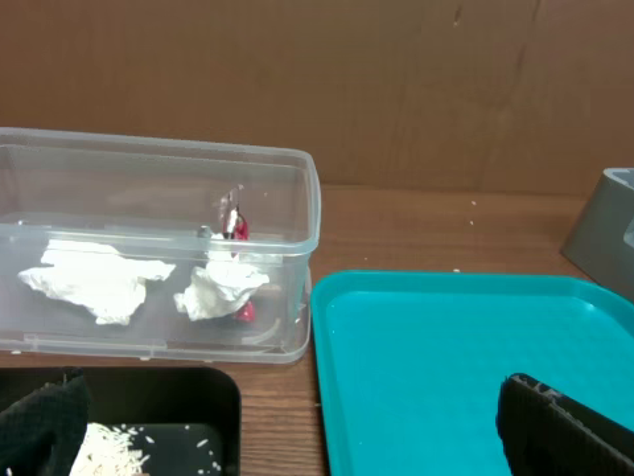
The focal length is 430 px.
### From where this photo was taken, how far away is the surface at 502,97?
58.4 cm

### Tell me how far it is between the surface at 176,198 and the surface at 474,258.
32.8 cm

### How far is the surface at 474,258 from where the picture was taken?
48.3 cm

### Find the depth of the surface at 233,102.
55.1 cm

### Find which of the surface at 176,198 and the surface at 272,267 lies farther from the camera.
the surface at 176,198

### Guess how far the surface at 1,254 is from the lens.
26.0 cm

